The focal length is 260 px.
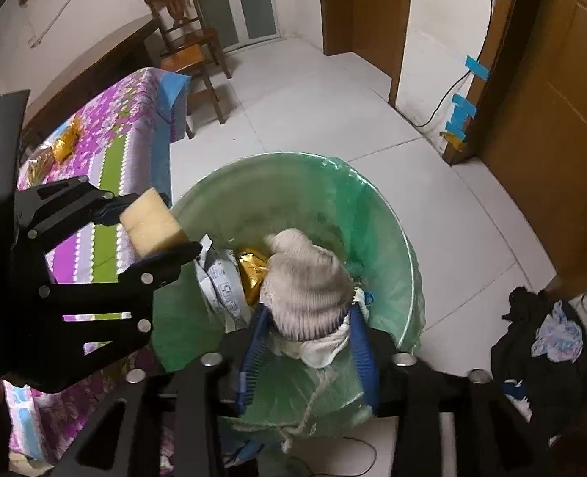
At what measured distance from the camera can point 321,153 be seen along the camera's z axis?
4.043 feet

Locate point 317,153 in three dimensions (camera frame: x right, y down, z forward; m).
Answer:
(0.114, -0.420, 1.236)

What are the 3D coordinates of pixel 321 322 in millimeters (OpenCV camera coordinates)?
(12, 38, 113)

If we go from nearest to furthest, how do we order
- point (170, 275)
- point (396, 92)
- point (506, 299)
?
point (170, 275), point (506, 299), point (396, 92)

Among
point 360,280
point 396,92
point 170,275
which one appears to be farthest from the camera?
point 396,92

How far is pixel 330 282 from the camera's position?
113 mm

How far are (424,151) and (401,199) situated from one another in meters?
0.357

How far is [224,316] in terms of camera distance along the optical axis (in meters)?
0.264

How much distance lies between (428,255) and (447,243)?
10.8 cm

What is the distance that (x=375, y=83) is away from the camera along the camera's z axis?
58.15 inches

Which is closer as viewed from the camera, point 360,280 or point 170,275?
point 170,275

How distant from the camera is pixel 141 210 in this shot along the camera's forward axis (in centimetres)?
14.8

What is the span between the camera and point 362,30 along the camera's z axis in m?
1.436

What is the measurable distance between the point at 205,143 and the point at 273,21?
5.318 ft

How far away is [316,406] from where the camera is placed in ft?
0.511

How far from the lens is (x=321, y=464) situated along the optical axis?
65.4cm

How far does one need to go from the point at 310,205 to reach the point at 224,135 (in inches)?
50.33

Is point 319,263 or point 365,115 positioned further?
point 365,115

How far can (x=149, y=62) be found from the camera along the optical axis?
159.0 cm

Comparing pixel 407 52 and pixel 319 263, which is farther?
pixel 407 52

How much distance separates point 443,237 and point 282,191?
0.920 metres

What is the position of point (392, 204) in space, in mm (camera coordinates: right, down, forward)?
(427, -150, 1060)

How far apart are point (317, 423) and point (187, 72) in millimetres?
1486
